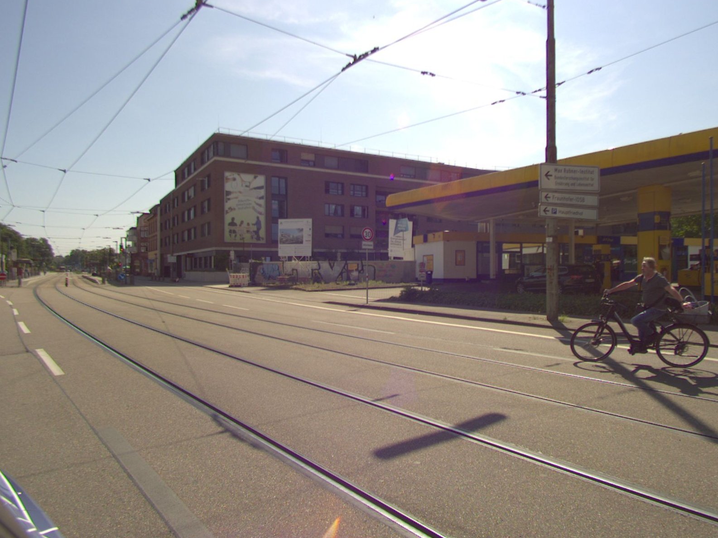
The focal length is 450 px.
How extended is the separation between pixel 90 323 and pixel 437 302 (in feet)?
42.2

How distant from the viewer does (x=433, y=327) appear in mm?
11959

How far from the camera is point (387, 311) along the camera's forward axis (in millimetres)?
17940

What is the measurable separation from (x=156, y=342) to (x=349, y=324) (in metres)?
4.93

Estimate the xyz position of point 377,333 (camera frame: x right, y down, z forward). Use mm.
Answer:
(432, 1485, 10657)

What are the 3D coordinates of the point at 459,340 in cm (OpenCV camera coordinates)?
(213, 147, 954)

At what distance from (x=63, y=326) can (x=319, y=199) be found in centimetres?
4923

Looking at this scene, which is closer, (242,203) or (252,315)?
(252,315)

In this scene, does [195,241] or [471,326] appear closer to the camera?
[471,326]

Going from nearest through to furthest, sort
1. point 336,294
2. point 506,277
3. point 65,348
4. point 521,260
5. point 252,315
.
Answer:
point 65,348 < point 252,315 < point 336,294 < point 506,277 < point 521,260

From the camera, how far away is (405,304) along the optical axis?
20275mm

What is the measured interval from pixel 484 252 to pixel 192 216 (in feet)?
153

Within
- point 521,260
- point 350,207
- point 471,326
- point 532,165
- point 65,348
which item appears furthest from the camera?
point 350,207

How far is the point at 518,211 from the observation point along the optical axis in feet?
89.6

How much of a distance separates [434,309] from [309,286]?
20213 mm

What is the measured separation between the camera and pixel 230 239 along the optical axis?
55192mm

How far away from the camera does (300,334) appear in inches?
414

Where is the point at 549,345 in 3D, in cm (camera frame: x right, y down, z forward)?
(372, 146, 873)

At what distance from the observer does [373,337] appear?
32.8 ft

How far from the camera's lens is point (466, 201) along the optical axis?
23.4 metres

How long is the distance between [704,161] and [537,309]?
7.15 meters

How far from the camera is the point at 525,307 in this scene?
1599 cm

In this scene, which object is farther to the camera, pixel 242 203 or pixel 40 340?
pixel 242 203
